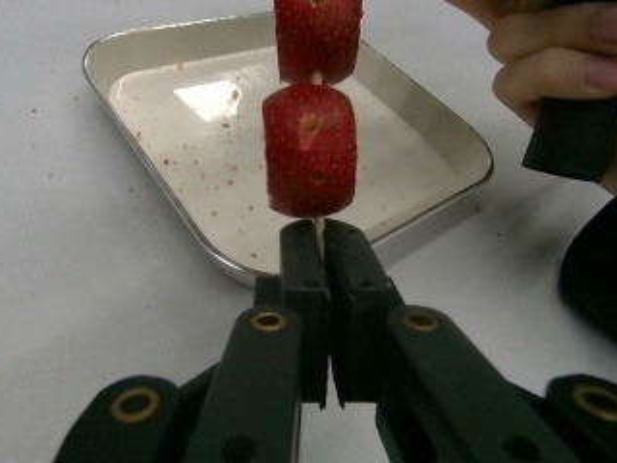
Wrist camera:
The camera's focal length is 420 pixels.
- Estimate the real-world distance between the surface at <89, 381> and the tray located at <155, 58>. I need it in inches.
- 6.2 in.
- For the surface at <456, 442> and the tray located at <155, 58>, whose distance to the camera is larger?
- The tray located at <155, 58>.
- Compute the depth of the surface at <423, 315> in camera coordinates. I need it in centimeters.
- 7.1 cm.
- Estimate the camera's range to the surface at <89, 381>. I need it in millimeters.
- 111 mm.
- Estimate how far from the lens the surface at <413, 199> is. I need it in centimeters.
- 19.2 cm.
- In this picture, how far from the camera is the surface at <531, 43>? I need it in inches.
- 5.4 in.
